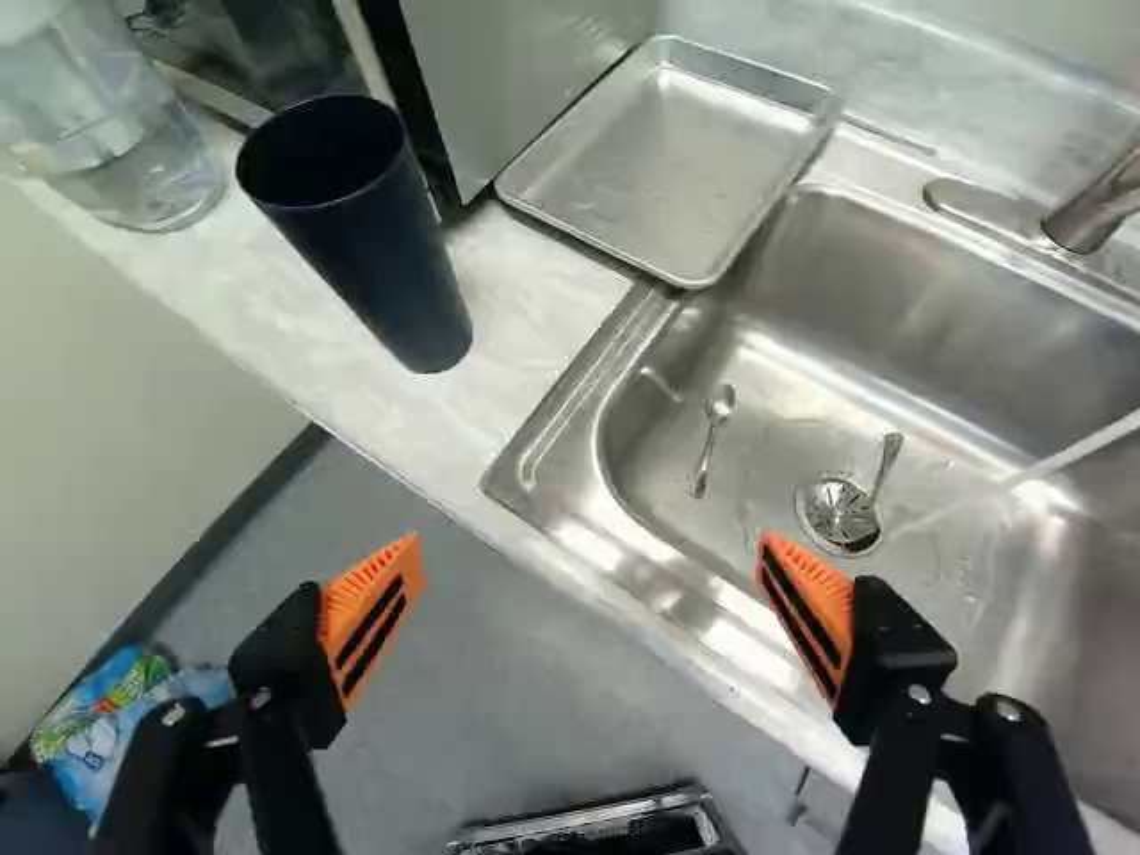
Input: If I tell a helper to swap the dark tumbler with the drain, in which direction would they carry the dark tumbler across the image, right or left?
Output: Right.
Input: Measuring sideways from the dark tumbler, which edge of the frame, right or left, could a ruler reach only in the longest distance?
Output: Right.
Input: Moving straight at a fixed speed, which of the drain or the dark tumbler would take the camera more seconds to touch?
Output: The drain.
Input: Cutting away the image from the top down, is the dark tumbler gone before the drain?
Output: Yes.
